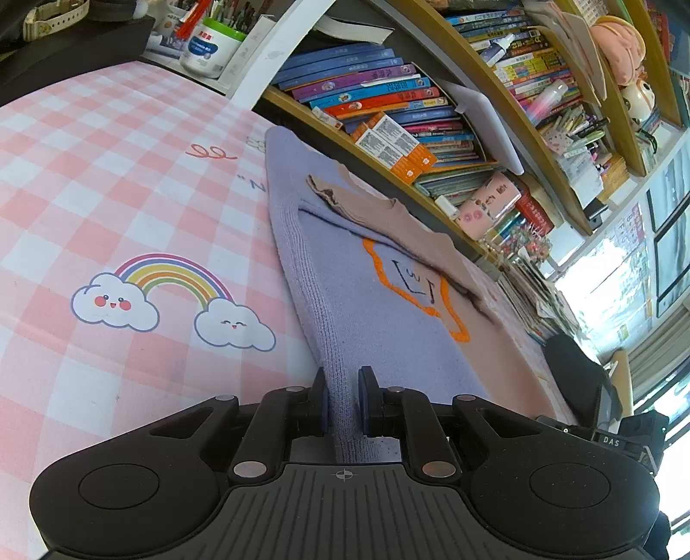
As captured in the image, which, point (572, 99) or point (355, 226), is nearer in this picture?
point (355, 226)

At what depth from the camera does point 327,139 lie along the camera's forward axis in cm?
55.0

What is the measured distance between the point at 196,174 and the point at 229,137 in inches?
4.74

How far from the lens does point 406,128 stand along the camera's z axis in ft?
1.868

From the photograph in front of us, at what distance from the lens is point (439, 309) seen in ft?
1.093

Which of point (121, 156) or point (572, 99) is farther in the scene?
point (572, 99)

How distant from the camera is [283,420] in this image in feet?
0.259

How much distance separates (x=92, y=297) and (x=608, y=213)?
111.1 centimetres

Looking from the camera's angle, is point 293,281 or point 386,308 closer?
point 293,281

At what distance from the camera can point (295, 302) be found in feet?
0.632

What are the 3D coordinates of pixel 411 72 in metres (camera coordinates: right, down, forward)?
(0.124, -0.426, 0.491)

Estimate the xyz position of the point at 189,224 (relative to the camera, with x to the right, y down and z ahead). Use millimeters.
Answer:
(-98, -46, 182)

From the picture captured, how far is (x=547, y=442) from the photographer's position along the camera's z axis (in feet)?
0.202

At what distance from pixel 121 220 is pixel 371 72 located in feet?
1.740

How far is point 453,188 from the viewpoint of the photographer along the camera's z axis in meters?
0.678

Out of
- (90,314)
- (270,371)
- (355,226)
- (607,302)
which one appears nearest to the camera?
(90,314)

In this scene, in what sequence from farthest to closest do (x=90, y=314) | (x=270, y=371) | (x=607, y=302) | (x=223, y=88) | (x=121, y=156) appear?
(x=607, y=302), (x=223, y=88), (x=121, y=156), (x=270, y=371), (x=90, y=314)

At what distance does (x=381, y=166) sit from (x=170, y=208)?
0.456 metres

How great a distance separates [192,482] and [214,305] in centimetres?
11.5

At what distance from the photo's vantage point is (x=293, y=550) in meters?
0.039

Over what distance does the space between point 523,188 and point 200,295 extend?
86.5 centimetres

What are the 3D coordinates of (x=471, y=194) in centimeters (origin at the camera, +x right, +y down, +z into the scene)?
(29.9, -24.5, 69.9)

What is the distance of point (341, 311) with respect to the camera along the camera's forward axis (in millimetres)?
202
